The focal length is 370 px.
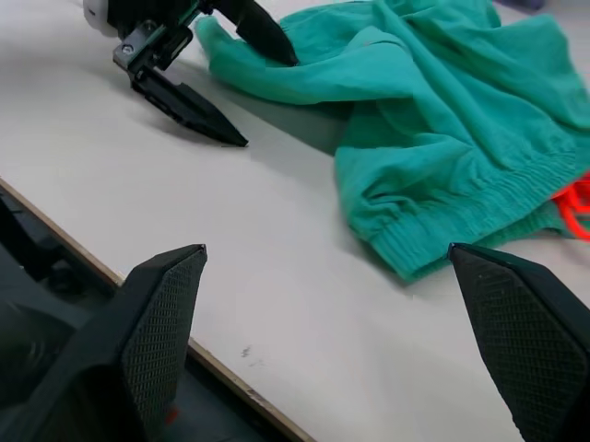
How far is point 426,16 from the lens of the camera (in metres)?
0.245

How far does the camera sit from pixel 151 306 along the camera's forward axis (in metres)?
0.067

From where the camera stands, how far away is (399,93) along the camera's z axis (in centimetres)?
20.4

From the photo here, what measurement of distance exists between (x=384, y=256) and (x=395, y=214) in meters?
0.022

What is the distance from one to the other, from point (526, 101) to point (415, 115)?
0.265 ft

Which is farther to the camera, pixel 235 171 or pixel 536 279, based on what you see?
pixel 235 171

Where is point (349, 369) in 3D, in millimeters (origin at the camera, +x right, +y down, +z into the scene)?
(25, 62, 152)

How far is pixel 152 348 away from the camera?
6.7 centimetres

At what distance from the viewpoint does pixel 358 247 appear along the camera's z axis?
7.63 inches

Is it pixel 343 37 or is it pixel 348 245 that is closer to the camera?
pixel 348 245

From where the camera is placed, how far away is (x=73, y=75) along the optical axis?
0.838ft

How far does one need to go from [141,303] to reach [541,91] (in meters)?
0.262

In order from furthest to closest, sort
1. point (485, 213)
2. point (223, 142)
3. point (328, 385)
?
point (223, 142) → point (485, 213) → point (328, 385)

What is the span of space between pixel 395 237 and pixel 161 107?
0.539 ft

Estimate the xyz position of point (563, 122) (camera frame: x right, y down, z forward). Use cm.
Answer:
(17.1, -6.2, 22.5)

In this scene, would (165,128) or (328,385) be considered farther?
(165,128)

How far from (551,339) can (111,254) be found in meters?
0.179

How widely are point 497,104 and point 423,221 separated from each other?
112 millimetres

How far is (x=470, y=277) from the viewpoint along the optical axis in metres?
0.093

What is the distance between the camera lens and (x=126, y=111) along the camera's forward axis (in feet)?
0.787

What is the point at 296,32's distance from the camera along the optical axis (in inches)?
11.40

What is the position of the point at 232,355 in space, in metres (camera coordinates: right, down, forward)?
(-0.024, 0.057, 0.153)

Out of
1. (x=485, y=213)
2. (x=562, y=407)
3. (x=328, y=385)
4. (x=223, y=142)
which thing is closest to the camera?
(x=562, y=407)
